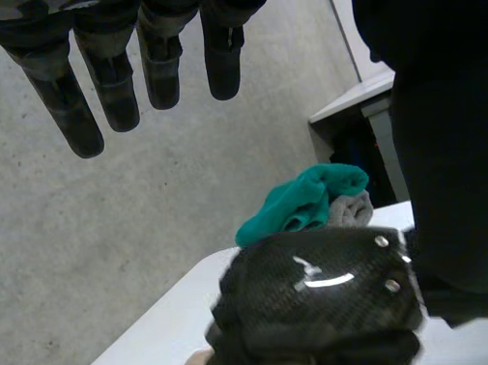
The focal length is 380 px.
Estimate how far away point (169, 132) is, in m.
0.984
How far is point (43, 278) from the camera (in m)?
0.658
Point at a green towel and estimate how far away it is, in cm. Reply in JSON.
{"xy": [297, 205], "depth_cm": 58.1}
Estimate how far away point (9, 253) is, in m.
0.622
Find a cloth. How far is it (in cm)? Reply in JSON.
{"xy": [351, 211], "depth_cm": 63.6}
